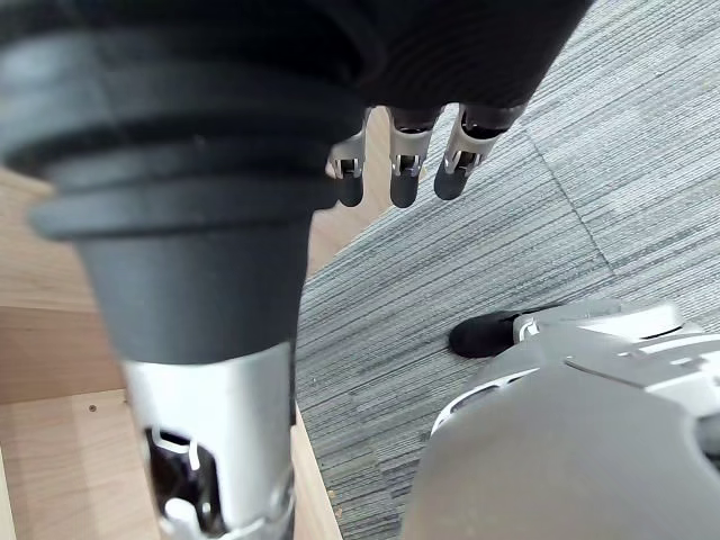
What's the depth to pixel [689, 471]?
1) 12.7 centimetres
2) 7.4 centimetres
2
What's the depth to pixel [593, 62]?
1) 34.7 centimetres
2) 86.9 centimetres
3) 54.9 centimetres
3
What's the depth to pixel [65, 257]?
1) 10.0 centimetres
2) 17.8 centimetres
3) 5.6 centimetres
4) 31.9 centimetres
4
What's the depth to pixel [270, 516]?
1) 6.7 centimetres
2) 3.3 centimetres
1
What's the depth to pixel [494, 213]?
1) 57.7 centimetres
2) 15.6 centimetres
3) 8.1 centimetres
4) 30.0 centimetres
1
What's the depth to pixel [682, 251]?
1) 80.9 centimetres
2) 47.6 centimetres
2
